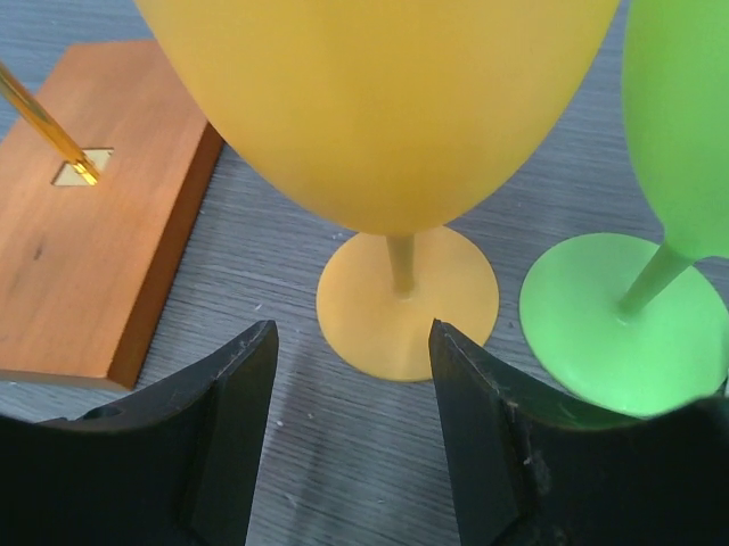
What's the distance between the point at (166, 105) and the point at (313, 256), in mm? 124 millimeters
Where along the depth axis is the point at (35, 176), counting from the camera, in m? 0.226 meters
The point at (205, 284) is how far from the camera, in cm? 20.4 centimeters
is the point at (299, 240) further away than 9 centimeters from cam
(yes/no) yes
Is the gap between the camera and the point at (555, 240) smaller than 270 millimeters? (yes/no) yes
